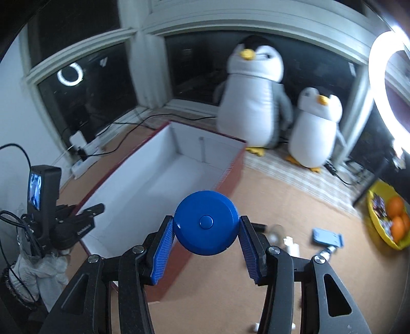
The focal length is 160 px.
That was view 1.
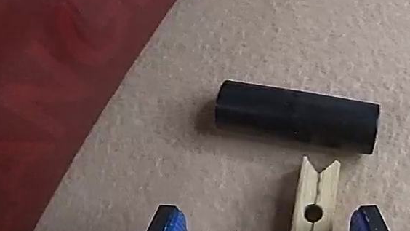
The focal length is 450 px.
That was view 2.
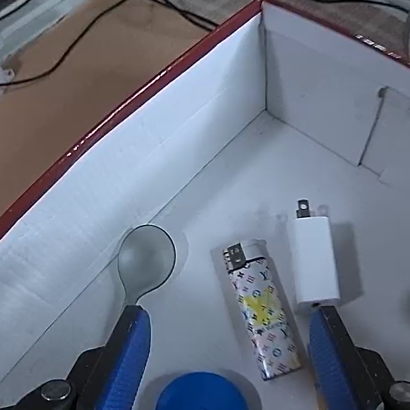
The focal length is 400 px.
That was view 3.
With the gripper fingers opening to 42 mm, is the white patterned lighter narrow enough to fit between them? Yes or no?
yes
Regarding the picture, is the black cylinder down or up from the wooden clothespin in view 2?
up
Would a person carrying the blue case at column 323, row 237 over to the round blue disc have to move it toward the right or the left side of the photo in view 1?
left
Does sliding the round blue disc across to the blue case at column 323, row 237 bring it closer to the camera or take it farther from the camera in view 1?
farther
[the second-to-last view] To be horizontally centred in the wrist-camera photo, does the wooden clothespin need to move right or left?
left
